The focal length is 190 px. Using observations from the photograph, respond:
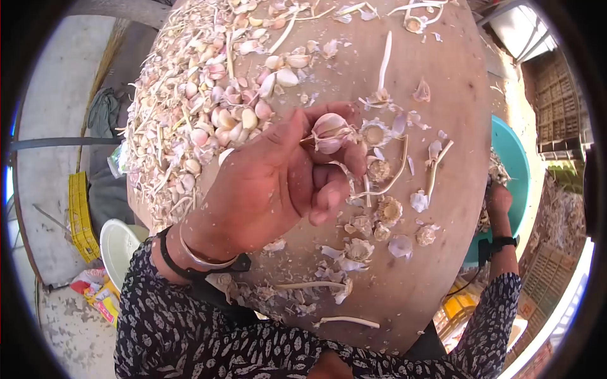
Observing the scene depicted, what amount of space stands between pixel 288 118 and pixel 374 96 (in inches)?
4.28

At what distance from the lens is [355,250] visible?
0.192 metres

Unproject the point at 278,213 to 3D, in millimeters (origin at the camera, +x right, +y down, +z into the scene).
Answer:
(-20, 16, 155)

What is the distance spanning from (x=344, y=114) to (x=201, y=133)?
211mm

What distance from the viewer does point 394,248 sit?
18.0 centimetres

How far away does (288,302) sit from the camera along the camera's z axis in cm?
24.0

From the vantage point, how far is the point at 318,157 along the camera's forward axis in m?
0.154

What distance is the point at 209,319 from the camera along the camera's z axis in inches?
7.15

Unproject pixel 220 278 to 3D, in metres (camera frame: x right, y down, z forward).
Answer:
(-0.131, 0.135, 0.266)

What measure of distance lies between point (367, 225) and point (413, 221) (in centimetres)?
5.0

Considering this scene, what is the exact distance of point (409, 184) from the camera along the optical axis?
17.2 cm

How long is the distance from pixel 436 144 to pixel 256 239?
0.190 metres

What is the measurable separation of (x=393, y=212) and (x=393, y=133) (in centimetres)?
7.8

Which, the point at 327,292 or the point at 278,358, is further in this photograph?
the point at 327,292

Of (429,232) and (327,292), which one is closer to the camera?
(429,232)

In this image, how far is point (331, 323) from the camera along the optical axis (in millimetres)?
223

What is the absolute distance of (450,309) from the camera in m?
0.293

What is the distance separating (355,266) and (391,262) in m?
0.041

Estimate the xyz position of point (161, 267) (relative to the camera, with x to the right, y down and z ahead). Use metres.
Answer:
(-0.181, 0.094, 0.184)

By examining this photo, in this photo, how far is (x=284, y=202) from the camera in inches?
6.18
